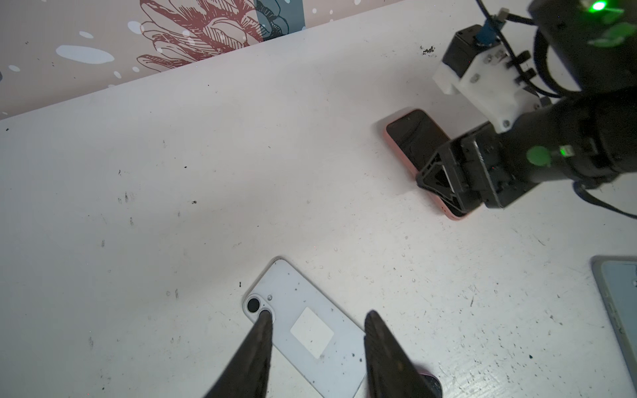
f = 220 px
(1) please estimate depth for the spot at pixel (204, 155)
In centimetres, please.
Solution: 33.6 centimetres
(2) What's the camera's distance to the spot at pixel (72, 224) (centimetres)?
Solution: 30.1 centimetres
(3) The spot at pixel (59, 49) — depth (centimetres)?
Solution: 33.6 centimetres
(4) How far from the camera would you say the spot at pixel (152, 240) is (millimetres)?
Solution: 291 millimetres
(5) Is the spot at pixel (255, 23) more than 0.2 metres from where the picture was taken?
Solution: yes
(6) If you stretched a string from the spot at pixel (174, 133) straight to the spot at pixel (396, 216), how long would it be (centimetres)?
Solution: 35.3 centimetres
